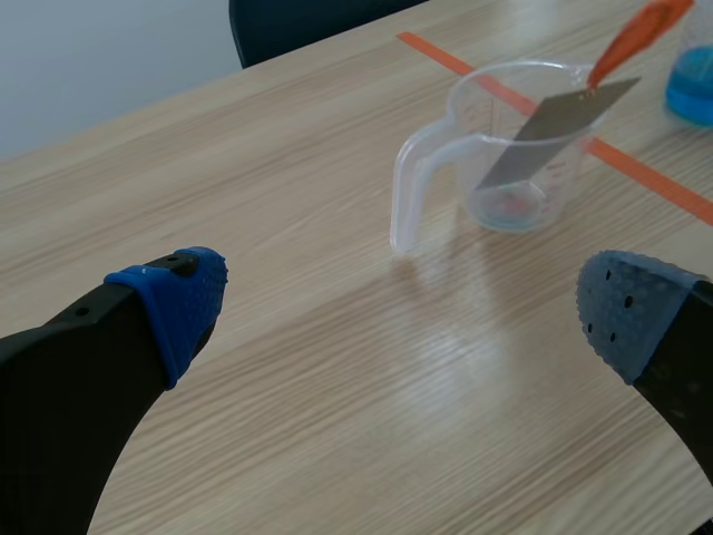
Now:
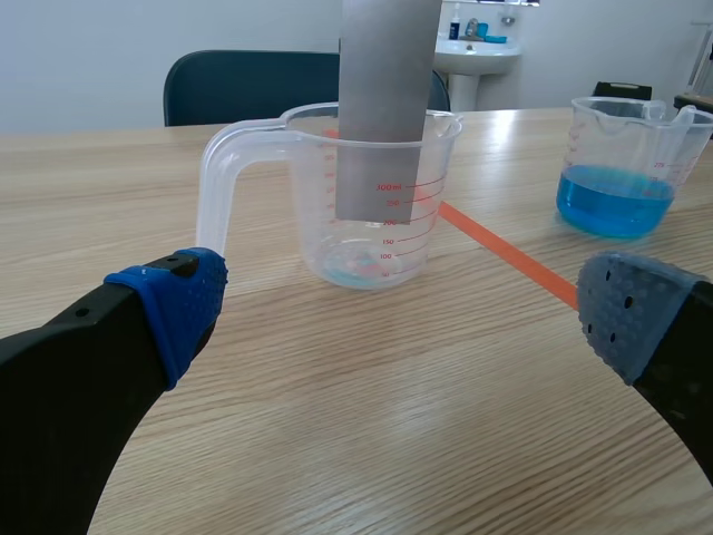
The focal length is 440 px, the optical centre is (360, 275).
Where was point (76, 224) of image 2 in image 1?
[258, 207]
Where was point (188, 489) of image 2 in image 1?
[471, 404]
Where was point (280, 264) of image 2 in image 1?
[441, 217]
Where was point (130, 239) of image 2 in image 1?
[309, 214]
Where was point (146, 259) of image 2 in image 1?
[335, 232]
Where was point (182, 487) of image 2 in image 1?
[466, 403]
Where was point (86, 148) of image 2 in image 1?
[201, 116]
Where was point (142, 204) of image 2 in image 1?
[294, 174]
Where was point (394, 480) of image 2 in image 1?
[596, 381]
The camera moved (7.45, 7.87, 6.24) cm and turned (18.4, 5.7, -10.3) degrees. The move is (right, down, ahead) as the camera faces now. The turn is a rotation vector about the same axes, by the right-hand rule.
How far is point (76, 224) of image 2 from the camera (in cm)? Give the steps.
Same point in image 1: (258, 207)
Lens distortion: small
Corrected for the turn = (258, 207) rotated by (-18.4, -5.7, 10.3) degrees = (212, 327)
Parallax in x = 212 - 76 = 136 px
Pixels from centre = 212 - 360 = -148 px
Depth = (focal length * move right - pixels from centre * move ahead) / parallax = (440 * 7.45 - (-148) * 6.24) / 136 = (3278 - (-923.52)) / 136 = 4201.52 / 136 = 30.9 cm
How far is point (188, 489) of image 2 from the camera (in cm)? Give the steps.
Same point in image 1: (471, 404)
Lens distortion: small
Corrected for the turn = (471, 404) rotated by (-18.4, -5.7, 10.3) degrees = (398, 593)
Parallax in x = 398 - 188 = 210 px
Pixels from centre = 398 - 360 = 38 px
Depth = (focal length * move right - pixels from centre * move ahead) / parallax = (440 * 7.45 - 38 * 6.24) / 210 = (3278 - 237.12) / 210 = 3040.88 / 210 = 14.5 cm
